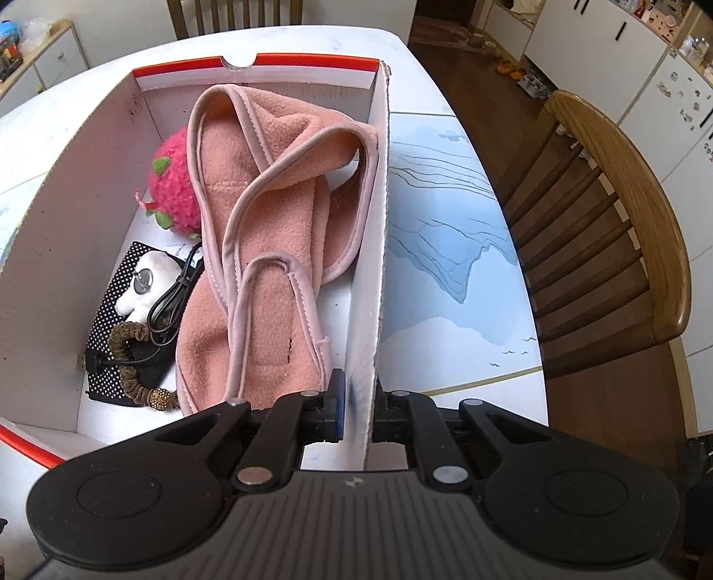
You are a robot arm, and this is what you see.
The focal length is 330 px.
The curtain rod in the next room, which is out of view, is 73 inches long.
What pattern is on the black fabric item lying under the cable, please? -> Small white polka dots
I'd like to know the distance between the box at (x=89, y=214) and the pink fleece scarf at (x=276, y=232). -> About 0.14 m.
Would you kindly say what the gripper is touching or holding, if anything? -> The side wall of the white box
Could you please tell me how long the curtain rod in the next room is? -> 73 inches
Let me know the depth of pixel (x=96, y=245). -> About 0.18 m.
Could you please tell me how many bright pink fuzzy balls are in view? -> There is one bright pink fuzzy ball.
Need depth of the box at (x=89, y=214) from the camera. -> About 0.17 m.
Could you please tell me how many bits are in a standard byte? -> Eight bits
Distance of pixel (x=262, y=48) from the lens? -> About 0.37 m.
